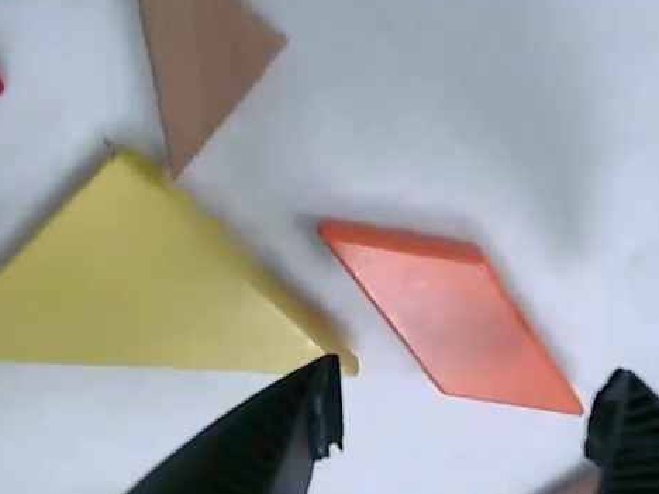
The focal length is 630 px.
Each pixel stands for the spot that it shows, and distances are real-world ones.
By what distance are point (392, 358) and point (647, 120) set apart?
8.4cm

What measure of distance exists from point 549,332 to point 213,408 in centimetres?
9.2

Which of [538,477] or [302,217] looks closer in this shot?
[302,217]

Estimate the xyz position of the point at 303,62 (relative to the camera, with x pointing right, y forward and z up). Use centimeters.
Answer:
(-0.5, 13.0, 3.7)

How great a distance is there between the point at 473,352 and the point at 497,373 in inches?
0.40

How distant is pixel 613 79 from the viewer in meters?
0.134

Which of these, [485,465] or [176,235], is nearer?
[176,235]

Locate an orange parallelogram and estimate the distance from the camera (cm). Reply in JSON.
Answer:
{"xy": [451, 314], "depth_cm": 15.4}

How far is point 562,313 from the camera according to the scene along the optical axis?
0.162m

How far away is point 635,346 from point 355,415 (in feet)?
0.260

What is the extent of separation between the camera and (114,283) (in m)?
0.145

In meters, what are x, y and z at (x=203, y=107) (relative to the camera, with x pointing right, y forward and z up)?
(-0.025, 0.130, 0.028)

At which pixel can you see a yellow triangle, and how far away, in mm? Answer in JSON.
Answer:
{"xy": [135, 293], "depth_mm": 147}

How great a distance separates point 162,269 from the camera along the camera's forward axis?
0.474ft

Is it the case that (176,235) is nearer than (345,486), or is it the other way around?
(176,235)

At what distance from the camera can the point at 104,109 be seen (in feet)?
0.440

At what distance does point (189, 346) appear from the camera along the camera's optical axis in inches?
6.08

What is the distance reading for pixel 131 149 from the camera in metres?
0.137

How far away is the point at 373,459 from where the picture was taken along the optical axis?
0.183 metres
